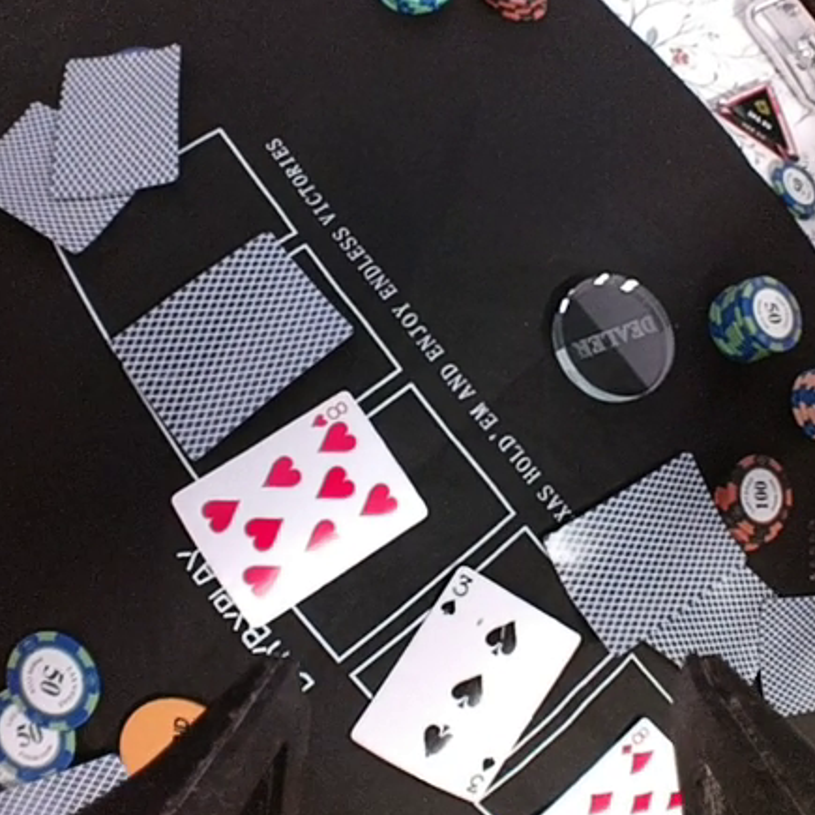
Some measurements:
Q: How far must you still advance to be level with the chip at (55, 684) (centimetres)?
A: 5.2 centimetres
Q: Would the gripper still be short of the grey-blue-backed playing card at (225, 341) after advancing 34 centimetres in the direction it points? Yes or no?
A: No
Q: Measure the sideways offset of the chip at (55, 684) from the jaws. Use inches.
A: 6.6 inches left
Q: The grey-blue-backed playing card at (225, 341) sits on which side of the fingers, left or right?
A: Left
